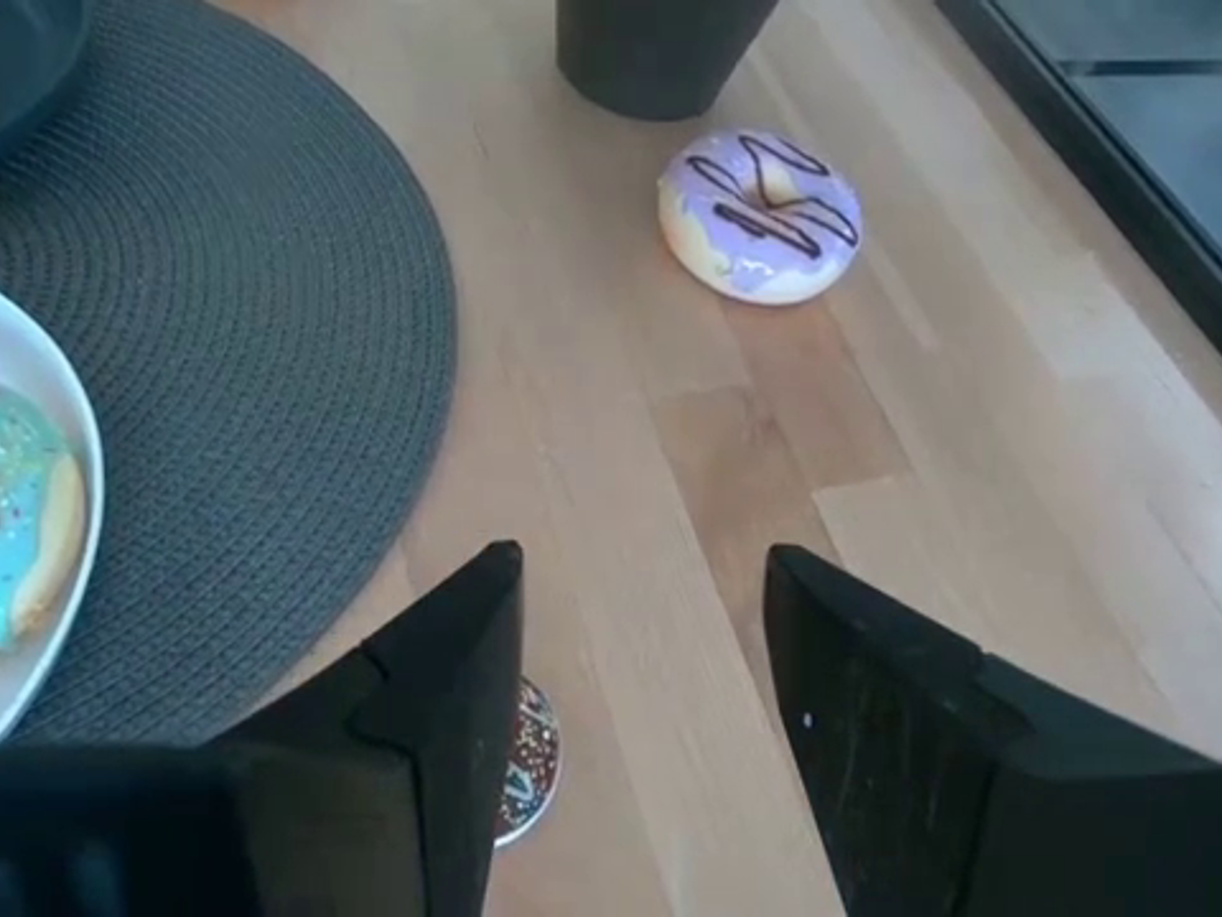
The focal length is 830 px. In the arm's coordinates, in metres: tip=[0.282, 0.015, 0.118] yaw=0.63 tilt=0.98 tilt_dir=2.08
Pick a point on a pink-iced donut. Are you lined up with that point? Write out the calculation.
Pink-iced donut: at (762, 210)
Going straight down, the gripper lands at: (534, 802)
Error right in the image ≈ 0.081 m
Error up in the image ≈ 0.216 m
Image right, in the arm's axes = (cos(yaw), sin(yaw)) = (cos(0.63), sin(0.63)) = (0.808, 0.589)
Image up, in the arm's axes = (-sin(yaw), cos(yaw)) = (-0.589, 0.808)
Move = error right × image right + error up × image up = 0.081 × (0.808, 0.589) + 0.216 × (-0.589, 0.808) = (-0.062, 0.222) m
Goal = tip + move = (0.282, 0.015) + (-0.062, 0.222) = (0.220, 0.237) m
Length of the move = √((-0.062)² + 0.222²) = 0.230 m
Lined up (within 0.02 m)? 0.230 ≥ 0.02, so no
